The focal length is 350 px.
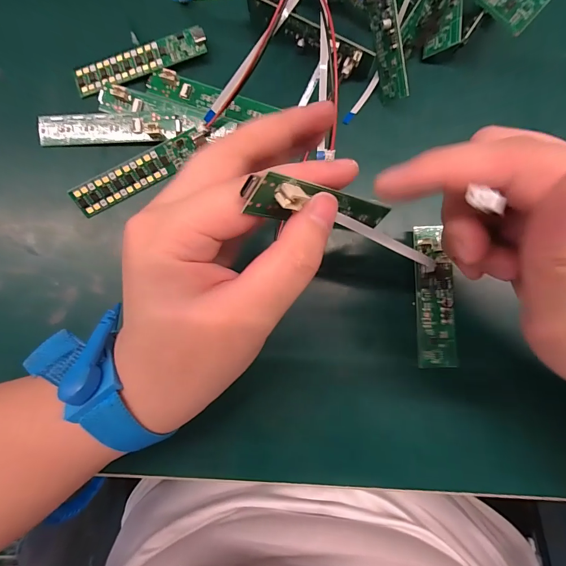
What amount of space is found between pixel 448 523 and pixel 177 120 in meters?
0.354

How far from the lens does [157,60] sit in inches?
8.33

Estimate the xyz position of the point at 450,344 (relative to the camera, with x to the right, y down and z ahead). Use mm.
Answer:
(98, 36, 204)

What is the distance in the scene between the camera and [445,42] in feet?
0.688

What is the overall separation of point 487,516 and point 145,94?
0.443 meters

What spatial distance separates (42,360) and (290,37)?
0.730 feet

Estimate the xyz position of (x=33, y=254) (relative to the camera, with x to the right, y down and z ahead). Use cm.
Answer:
(-15.2, -1.7, 21.1)

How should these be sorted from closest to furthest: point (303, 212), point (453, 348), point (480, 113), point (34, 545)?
point (303, 212) → point (453, 348) → point (480, 113) → point (34, 545)

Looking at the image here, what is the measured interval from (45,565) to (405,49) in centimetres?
65.0

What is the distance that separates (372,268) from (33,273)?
0.205m

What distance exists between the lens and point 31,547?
411 millimetres

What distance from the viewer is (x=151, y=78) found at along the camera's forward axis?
0.701 ft

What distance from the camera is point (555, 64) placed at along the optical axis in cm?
21.8

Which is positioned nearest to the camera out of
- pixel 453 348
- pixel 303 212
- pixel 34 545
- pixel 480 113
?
pixel 303 212

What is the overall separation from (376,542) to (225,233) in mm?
234

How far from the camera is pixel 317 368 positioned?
21.2 cm

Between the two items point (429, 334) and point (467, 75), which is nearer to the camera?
point (429, 334)

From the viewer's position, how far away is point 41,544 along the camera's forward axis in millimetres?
422

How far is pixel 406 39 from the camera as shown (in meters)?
0.208

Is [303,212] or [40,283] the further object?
[40,283]

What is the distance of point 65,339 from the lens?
14.1 centimetres

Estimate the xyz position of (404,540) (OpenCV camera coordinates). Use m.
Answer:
(0.083, 0.176, 0.238)

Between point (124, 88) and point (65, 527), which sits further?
point (65, 527)
